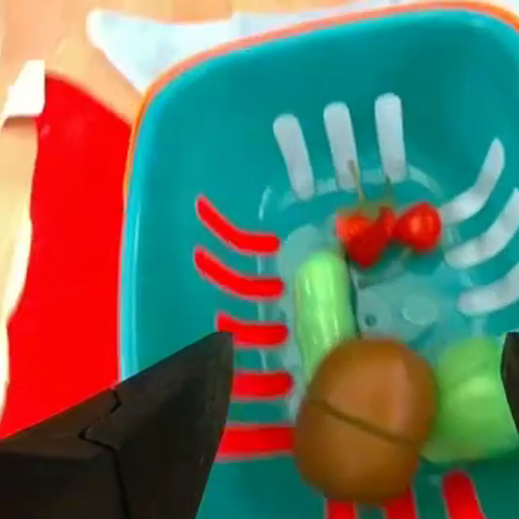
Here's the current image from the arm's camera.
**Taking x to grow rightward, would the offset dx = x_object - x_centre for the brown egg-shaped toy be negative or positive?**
positive

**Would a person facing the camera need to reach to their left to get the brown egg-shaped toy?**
yes

